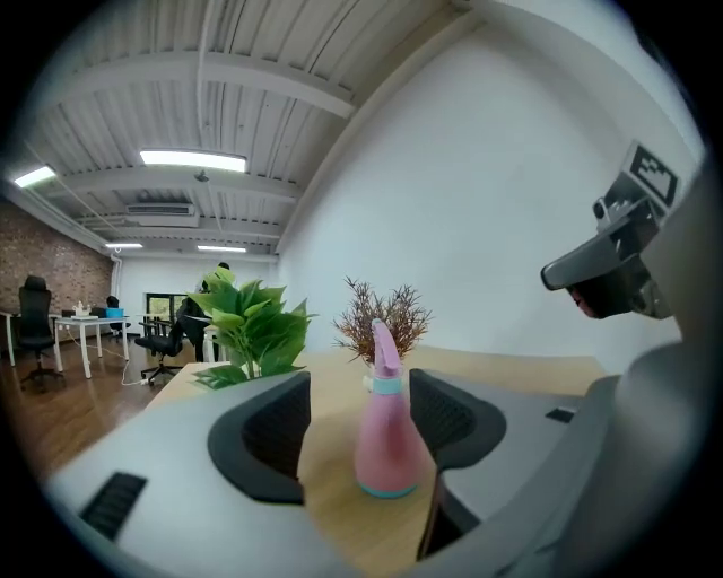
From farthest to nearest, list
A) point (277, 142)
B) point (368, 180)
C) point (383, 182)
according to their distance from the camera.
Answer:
point (277, 142)
point (368, 180)
point (383, 182)

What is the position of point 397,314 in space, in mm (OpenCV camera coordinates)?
(82, 59, 385)

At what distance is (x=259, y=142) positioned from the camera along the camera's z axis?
1.776m

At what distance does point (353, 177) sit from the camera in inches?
58.95

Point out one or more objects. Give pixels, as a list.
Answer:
- spray bottle (388,435)

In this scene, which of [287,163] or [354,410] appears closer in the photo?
[354,410]

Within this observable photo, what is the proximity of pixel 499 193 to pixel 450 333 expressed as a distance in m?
0.623

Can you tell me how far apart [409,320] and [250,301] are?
0.334 meters

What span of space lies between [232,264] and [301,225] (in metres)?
3.178

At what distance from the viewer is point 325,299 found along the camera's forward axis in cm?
188.4

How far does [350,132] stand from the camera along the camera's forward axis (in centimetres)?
150.1

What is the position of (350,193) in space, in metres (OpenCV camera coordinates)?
(-0.104, -0.922, 1.516)

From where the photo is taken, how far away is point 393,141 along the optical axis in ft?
3.364

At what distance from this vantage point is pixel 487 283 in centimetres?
57.2

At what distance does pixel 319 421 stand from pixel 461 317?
2.117ft

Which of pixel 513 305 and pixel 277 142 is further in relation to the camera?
pixel 277 142

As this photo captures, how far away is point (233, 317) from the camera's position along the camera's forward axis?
194mm

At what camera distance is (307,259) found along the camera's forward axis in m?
2.502
